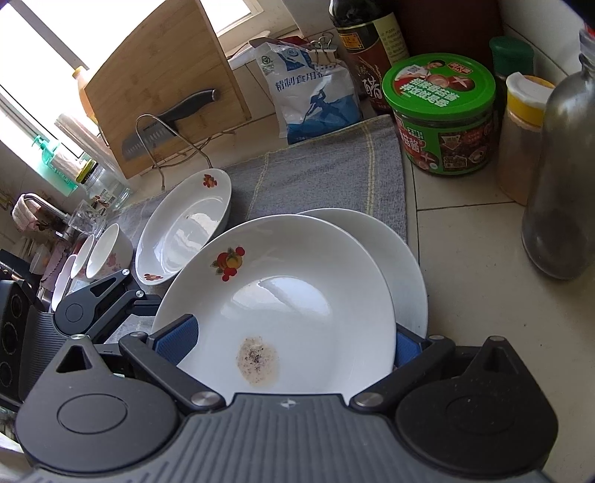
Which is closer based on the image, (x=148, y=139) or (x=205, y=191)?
(x=205, y=191)

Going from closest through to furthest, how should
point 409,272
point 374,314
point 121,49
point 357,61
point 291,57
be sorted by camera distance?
1. point 374,314
2. point 409,272
3. point 357,61
4. point 291,57
5. point 121,49

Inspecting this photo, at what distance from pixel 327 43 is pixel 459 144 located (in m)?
0.214

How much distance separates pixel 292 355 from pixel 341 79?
30.3cm

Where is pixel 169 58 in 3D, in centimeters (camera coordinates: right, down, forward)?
(-18.6, -30.2, 32.5)

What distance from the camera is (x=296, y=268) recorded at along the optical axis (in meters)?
0.173

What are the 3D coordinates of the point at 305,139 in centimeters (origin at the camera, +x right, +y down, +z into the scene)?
(2.2, -14.4, 33.9)

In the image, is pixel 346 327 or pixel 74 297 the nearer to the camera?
pixel 346 327

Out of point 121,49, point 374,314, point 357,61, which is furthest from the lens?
point 121,49

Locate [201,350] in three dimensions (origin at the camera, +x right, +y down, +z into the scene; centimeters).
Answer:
(-6.1, 7.1, 17.9)

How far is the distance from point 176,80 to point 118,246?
0.944ft

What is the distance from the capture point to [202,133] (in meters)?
0.399

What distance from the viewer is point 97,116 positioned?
449 mm

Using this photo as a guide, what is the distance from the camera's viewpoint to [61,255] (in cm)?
102.3

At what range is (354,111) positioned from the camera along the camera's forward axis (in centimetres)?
28.9

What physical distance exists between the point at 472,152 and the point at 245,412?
24.2 cm

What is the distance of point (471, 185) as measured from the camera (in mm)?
201

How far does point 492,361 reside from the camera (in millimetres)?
69

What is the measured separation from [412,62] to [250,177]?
25.3 cm

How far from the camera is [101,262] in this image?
17.32 inches

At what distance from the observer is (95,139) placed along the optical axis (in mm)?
509

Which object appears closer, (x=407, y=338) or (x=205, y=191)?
(x=407, y=338)

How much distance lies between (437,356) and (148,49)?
1.719 ft
